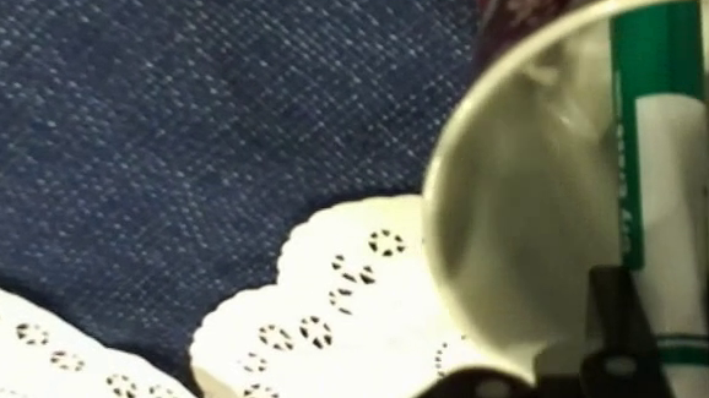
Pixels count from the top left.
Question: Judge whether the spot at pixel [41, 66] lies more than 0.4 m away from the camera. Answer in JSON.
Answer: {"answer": false}

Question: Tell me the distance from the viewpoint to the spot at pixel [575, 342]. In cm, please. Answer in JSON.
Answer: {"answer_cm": 16.4}

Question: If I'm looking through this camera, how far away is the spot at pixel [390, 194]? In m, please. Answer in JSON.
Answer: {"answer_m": 0.259}

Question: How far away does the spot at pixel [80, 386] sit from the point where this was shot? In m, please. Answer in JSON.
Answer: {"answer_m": 0.331}

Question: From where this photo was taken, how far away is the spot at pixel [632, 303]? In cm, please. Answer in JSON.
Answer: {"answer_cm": 14.4}

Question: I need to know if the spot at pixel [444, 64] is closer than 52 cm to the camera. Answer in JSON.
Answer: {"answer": true}

